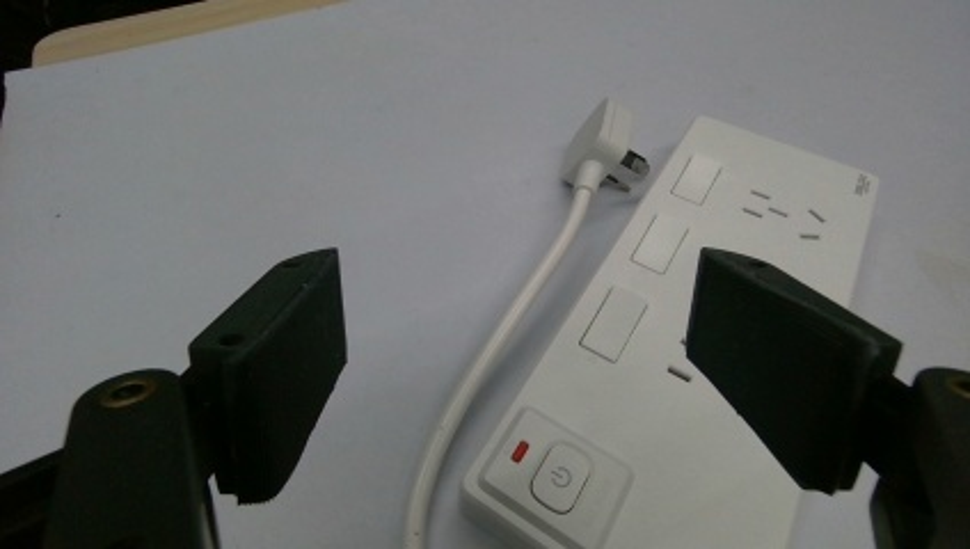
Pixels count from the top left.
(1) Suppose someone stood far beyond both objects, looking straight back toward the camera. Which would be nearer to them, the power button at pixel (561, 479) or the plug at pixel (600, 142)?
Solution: the plug
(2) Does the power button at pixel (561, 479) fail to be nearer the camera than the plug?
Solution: no
